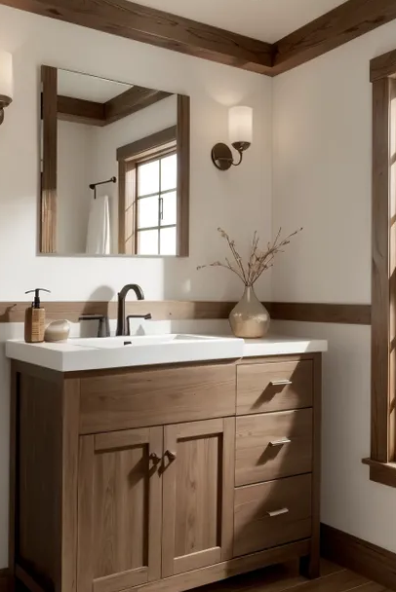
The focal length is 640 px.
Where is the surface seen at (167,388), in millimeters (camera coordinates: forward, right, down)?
(2232, -107, 322)

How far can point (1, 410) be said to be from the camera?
8.02ft

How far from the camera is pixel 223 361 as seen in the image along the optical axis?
2385 millimetres

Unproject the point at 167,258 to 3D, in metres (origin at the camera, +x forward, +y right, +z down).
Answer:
(2.90, -0.14, -0.17)

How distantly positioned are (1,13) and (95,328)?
4.16 feet

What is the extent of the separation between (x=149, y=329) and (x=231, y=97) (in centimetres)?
120

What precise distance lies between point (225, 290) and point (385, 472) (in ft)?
3.63

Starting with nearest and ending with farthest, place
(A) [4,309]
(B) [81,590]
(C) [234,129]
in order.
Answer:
(B) [81,590]
(A) [4,309]
(C) [234,129]

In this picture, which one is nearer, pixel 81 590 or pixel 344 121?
pixel 81 590

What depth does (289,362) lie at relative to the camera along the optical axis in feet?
8.42

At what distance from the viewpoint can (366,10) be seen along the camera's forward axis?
2.62m

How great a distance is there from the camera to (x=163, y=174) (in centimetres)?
287

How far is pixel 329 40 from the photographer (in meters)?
2.82

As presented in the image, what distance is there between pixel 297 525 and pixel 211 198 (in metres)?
1.52

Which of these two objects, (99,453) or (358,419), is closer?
(99,453)

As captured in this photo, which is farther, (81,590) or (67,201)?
(67,201)

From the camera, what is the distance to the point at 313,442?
2.63m

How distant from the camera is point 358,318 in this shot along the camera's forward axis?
2735 millimetres

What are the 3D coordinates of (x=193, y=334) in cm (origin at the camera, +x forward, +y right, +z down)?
(293, -2, 18)

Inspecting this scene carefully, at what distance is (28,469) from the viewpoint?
7.58ft

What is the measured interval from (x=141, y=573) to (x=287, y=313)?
1.44 m

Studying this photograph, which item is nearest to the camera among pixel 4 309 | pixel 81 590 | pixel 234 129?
pixel 81 590

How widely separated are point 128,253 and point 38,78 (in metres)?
0.78
